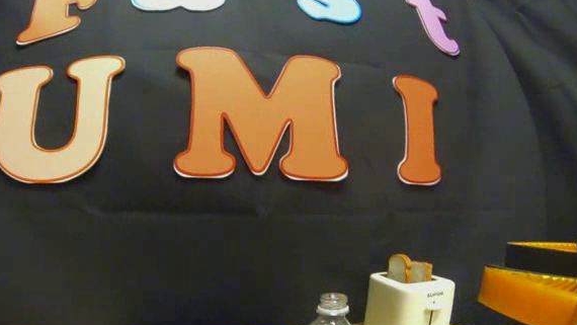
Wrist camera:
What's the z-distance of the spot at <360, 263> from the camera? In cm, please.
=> I'd estimate 69.6 centimetres.
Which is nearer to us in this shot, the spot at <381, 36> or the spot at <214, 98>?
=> The spot at <214, 98> is in front.
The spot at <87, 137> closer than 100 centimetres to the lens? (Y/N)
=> Y
